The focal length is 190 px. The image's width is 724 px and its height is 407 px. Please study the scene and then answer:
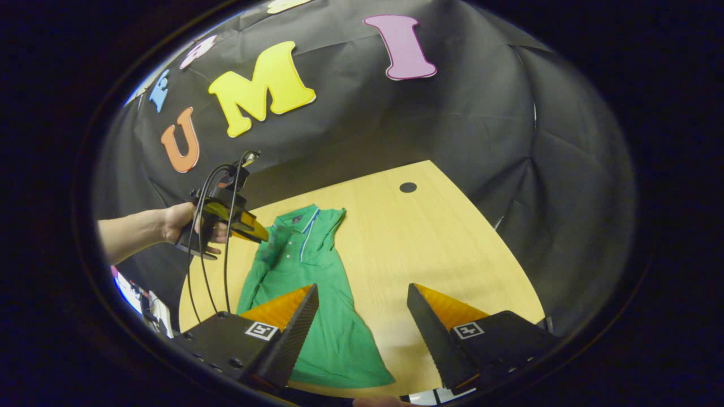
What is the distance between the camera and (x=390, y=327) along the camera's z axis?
24.3 cm

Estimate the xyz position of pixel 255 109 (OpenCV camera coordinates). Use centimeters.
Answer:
(-33.5, -35.0, 41.4)

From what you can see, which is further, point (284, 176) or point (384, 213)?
point (284, 176)

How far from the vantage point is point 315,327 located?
0.862ft

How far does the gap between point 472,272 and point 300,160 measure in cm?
59.8

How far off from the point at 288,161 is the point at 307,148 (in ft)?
0.29

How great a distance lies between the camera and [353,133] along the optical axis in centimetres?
51.9

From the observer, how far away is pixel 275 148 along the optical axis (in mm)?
514

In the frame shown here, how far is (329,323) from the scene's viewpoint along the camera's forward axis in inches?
10.59

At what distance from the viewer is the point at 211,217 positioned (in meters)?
0.25

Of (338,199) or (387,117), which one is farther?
(338,199)

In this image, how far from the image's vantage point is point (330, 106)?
0.44 meters

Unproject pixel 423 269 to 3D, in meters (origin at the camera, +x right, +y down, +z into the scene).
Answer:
(0.119, 0.136, 0.322)

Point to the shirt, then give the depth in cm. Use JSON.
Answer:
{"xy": [329, 307], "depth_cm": 29.8}

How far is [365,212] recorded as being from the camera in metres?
0.52

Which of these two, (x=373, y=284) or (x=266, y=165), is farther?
(x=266, y=165)

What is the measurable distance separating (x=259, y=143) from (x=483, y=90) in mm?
758

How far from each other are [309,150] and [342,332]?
1.849 feet
